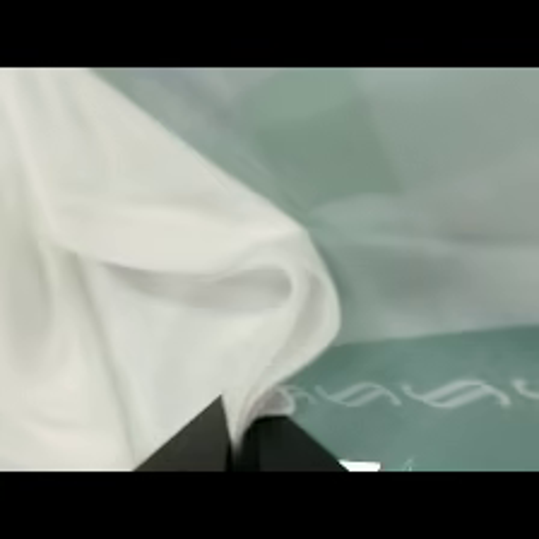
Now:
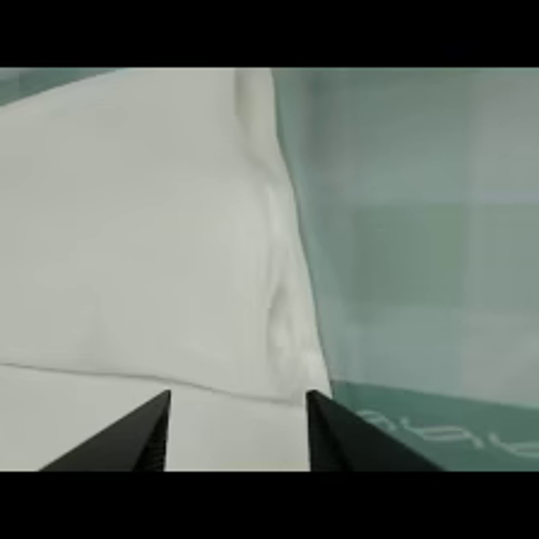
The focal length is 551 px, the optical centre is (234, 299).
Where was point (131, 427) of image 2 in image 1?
on the gripper
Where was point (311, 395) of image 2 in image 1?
on the gripper
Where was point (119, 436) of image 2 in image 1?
on the gripper
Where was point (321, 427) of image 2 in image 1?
on the gripper
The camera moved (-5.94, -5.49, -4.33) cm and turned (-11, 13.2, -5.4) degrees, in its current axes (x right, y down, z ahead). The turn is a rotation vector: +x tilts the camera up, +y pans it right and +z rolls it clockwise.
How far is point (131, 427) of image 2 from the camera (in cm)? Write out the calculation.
Same point in image 1: it moves with the camera, so can't triangulate
Depth ≈ 15.8 cm
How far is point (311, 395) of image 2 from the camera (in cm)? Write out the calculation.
Same point in image 1: it moves with the camera, so can't triangulate
Depth ≈ 19.1 cm
